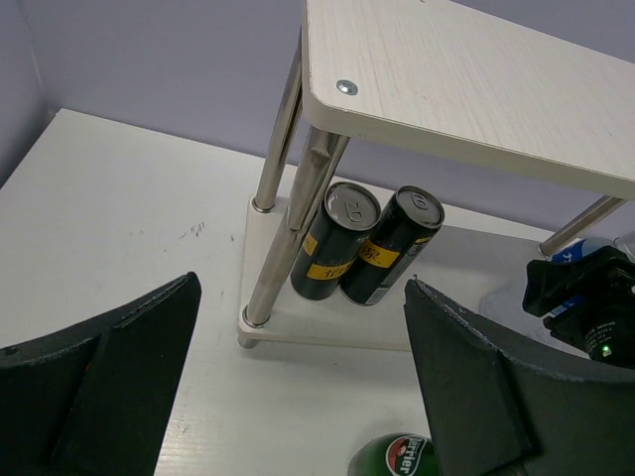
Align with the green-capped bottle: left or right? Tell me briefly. Right, no doubt.
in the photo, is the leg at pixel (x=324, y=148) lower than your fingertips No.
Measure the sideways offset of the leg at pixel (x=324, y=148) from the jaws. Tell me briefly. From here, 1.0 centimetres right.
